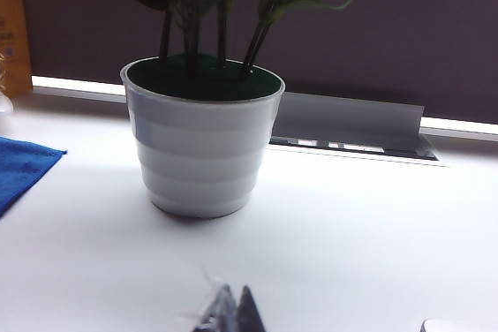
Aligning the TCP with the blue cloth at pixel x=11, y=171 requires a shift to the left.
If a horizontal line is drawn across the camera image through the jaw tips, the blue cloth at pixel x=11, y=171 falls above it.
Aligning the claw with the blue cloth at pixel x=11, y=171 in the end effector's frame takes 28.4 cm to the left and 16.6 cm down.
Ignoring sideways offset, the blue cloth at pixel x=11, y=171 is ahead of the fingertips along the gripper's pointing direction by 30.6 cm.
